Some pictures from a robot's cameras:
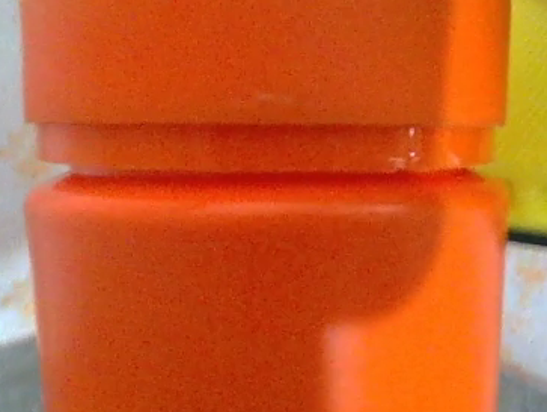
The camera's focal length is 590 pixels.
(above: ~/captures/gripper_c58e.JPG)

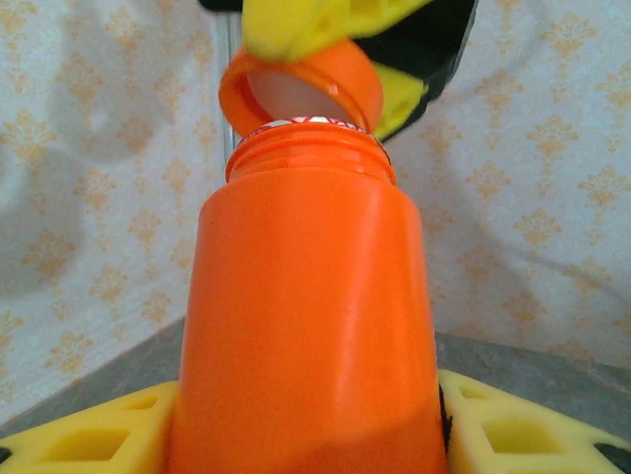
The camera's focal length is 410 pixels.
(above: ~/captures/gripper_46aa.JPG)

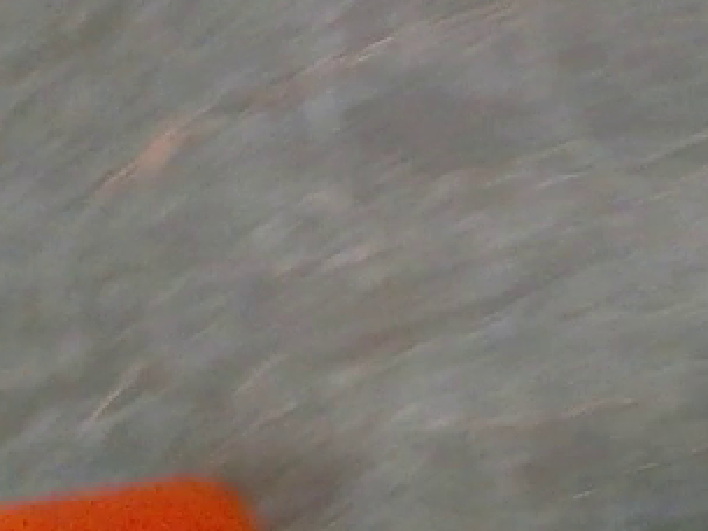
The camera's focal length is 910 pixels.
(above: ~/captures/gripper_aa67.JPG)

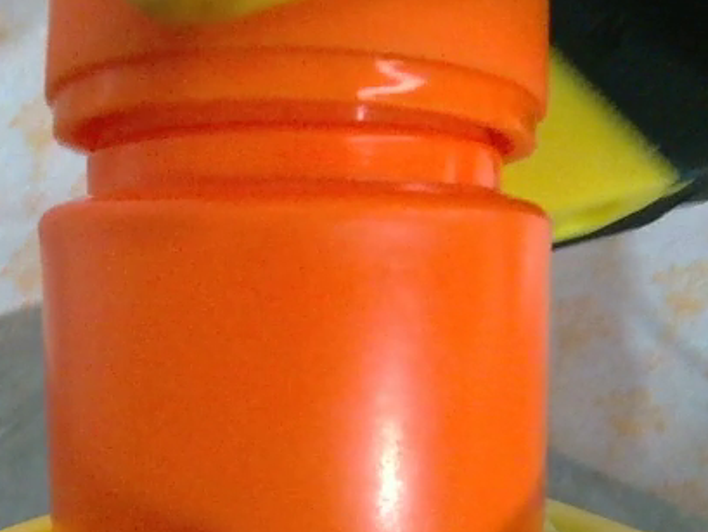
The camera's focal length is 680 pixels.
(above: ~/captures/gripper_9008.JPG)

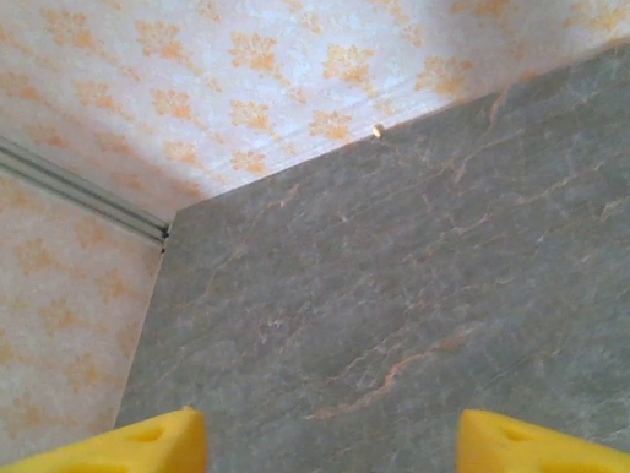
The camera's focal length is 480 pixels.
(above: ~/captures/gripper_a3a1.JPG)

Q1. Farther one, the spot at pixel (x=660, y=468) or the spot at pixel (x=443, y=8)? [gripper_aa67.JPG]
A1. spot at pixel (x=443, y=8)

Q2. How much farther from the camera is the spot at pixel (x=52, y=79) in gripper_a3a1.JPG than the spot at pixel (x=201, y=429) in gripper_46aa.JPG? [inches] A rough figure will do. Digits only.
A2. 20

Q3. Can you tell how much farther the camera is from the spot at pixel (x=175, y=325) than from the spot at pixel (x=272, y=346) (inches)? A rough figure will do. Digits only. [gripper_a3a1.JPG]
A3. 6

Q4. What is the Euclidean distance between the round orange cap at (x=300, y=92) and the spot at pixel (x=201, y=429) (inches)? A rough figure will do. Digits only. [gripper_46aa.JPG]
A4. 4

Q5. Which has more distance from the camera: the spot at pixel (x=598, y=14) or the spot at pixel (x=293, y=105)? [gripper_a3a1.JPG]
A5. spot at pixel (x=293, y=105)

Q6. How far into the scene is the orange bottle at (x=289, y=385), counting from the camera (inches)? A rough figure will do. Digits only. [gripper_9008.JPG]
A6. 2

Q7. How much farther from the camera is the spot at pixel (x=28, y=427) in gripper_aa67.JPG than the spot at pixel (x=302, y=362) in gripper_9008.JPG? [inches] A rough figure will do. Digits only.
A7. 10

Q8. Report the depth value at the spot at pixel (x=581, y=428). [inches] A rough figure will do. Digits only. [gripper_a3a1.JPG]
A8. 12

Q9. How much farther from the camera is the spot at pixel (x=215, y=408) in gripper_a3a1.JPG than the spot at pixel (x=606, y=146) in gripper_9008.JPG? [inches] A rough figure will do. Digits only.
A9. 17

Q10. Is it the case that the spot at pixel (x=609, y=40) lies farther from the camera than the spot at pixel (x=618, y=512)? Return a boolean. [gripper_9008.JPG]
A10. False

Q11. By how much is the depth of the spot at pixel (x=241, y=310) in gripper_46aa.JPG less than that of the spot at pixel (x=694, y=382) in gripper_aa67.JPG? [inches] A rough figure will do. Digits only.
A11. 7

